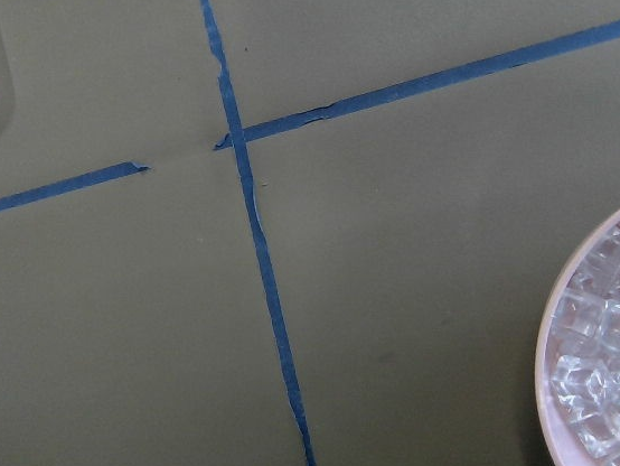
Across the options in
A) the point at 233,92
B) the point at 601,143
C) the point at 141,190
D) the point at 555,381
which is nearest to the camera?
the point at 555,381

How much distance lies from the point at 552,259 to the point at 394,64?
16.0 centimetres

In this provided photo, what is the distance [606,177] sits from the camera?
0.308 metres

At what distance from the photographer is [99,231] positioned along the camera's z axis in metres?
0.403

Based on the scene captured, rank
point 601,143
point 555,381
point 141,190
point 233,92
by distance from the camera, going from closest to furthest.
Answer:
point 555,381, point 601,143, point 233,92, point 141,190

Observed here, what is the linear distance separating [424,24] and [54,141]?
29.1cm

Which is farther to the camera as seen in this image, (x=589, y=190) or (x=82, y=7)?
(x=82, y=7)

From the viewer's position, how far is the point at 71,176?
0.406m

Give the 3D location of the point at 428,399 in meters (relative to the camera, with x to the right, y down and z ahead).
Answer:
(0.079, 0.111, 0.347)

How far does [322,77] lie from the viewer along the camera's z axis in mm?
349

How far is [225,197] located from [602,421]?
10.66 inches

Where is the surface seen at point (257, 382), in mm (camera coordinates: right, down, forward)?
(-37, 108, 378)

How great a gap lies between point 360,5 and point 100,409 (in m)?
0.359

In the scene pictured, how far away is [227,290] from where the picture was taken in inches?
14.93

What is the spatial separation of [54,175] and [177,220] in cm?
11.1

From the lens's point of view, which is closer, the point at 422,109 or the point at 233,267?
the point at 422,109

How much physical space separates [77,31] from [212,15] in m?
0.111

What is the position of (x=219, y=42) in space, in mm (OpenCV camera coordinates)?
(-64, -136, 366)

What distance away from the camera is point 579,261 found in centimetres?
22.9

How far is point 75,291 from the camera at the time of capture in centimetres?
41.3

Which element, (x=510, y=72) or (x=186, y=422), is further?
(x=186, y=422)

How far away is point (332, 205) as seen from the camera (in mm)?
354

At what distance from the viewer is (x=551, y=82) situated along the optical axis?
0.312 meters
